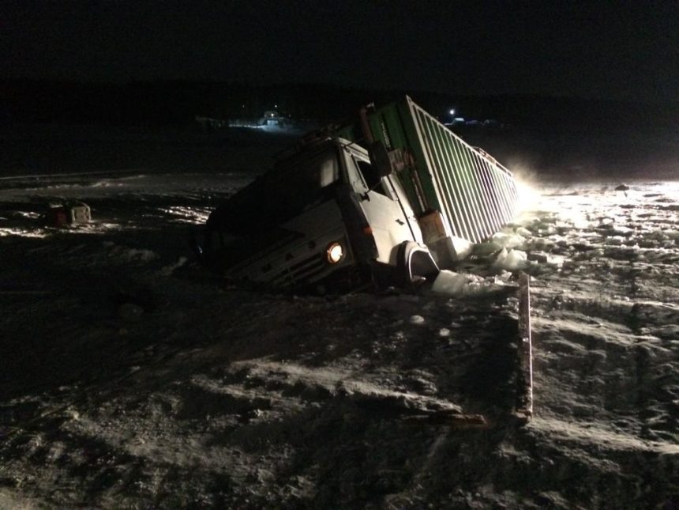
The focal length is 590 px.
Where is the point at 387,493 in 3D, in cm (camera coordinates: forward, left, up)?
(308, -25, -125)

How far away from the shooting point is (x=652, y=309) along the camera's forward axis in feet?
19.2

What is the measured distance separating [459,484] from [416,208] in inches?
225

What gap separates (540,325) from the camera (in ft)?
18.2

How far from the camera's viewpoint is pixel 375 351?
5031mm

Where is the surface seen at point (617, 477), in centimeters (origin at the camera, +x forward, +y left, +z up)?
(310, -147, -117)

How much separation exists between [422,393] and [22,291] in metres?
5.13

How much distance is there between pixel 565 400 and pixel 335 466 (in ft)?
5.66

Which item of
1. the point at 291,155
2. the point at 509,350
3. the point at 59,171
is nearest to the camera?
the point at 509,350

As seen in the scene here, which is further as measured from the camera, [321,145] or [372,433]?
[321,145]

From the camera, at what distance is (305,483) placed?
320cm

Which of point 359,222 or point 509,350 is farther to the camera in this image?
point 359,222

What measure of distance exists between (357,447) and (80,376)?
8.24 feet

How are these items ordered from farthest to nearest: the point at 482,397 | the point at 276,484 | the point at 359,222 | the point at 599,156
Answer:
1. the point at 599,156
2. the point at 359,222
3. the point at 482,397
4. the point at 276,484

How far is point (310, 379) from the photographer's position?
177 inches

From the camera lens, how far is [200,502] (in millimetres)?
3076

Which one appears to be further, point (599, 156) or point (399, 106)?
point (599, 156)

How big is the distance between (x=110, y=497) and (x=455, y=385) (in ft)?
7.90

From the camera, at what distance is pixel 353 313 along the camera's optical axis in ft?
19.6

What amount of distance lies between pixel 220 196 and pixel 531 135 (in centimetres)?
5246

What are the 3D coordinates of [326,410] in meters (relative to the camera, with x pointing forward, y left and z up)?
(3.97, 0.09, -1.05)

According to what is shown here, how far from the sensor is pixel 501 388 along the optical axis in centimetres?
420

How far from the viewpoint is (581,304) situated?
6195 millimetres
